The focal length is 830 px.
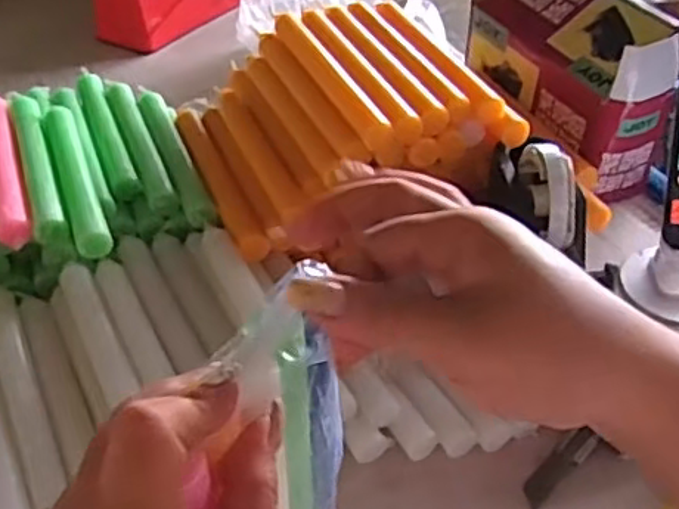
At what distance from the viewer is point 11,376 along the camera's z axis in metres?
0.566

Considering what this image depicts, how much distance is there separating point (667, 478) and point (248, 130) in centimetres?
51.4

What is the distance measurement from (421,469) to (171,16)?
69.8 centimetres

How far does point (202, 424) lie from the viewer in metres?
0.261

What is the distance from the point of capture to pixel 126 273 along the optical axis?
62.4 centimetres

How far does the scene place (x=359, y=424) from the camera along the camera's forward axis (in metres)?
0.523

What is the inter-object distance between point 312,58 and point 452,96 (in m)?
0.134

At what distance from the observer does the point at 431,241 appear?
27.6 centimetres

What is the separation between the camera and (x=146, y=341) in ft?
1.855

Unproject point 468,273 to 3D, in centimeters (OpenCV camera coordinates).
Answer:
(4.2, 0.6, 26.2)

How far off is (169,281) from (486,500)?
276 mm

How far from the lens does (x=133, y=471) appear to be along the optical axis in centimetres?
24.5

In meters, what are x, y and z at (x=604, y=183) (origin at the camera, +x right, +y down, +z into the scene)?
(0.240, -0.064, 0.728)

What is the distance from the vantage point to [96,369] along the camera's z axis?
1.812ft

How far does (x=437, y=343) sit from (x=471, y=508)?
279mm

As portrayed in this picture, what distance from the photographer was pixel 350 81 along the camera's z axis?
62.9 centimetres

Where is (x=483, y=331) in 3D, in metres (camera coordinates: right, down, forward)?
(0.045, 0.024, 0.249)
